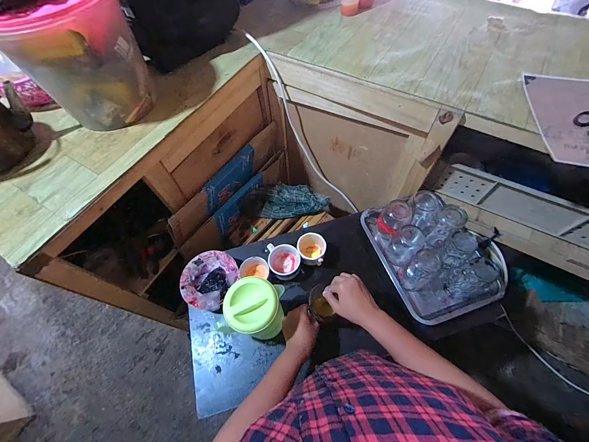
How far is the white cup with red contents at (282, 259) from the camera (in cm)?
72.8
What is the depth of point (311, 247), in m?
0.699
